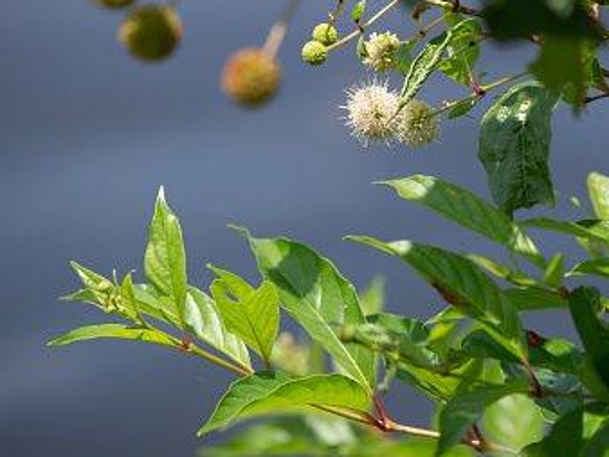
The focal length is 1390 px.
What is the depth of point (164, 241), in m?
0.587
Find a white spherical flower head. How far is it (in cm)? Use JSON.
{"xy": [373, 114], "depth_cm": 72.3}
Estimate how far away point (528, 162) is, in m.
0.587
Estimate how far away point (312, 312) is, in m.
0.563
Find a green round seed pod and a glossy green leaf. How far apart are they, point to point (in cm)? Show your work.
Green round seed pod: pixel (152, 31), depth ≈ 41.8 cm
Glossy green leaf: pixel (462, 288), depth ≈ 51.5 cm
Offset in the image plane ≈ 12.9 cm
Depth offset = 51.5 - 41.8 = 9.7 cm
Distance = √(offset in the image plane² + depth offset²) = √(12.9² + 9.7²) = 16.1 cm
